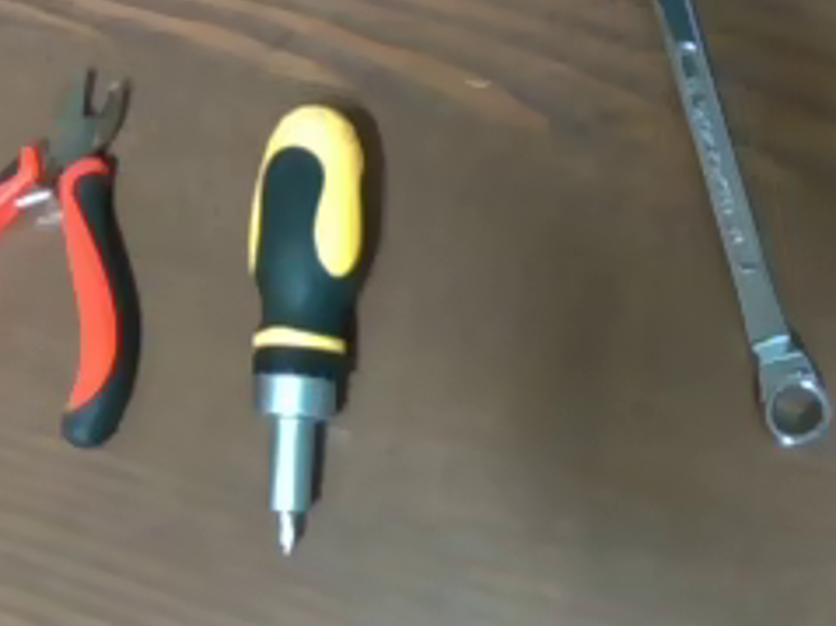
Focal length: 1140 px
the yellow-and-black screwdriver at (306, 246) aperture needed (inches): 1.0
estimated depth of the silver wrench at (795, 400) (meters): 0.316
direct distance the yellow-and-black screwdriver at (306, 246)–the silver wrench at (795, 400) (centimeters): 13.9
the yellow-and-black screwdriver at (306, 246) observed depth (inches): 11.8
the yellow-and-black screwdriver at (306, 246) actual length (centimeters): 11.0
